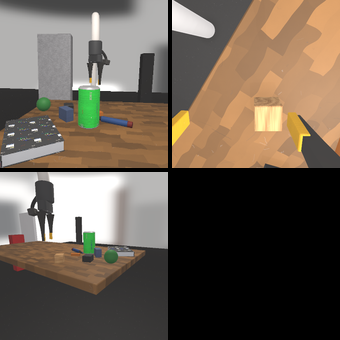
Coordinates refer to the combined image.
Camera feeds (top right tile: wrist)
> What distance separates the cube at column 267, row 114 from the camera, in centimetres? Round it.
17 centimetres.
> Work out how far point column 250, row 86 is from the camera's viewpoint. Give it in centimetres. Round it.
20 centimetres.
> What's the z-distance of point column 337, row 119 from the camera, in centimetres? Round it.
22 centimetres.
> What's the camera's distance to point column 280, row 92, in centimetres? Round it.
20 centimetres.
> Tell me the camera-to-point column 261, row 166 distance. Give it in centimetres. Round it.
24 centimetres.
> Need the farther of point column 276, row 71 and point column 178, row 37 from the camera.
Point column 178, row 37.
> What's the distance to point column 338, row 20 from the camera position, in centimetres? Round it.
18 centimetres.
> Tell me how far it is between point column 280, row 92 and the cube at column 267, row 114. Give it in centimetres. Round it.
4 centimetres.
